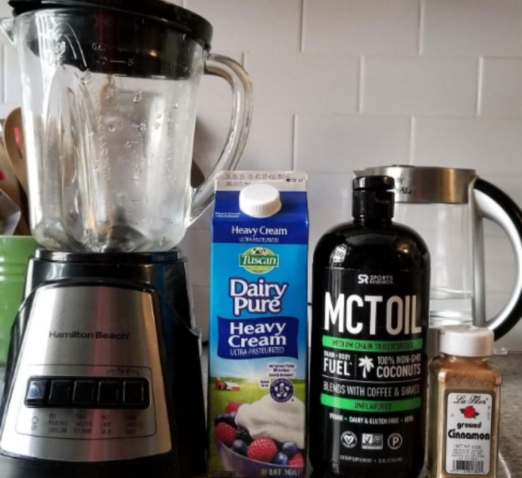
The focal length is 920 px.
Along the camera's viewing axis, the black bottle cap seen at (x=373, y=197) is 661 mm out.
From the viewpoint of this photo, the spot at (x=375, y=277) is 639 mm away.
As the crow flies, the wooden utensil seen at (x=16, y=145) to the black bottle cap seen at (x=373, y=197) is 435 mm.
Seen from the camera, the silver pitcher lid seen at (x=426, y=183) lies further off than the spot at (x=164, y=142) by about 130 mm.
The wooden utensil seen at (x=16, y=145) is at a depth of 938 mm.
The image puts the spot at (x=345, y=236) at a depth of 653 mm.
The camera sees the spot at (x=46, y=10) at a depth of 662 mm.
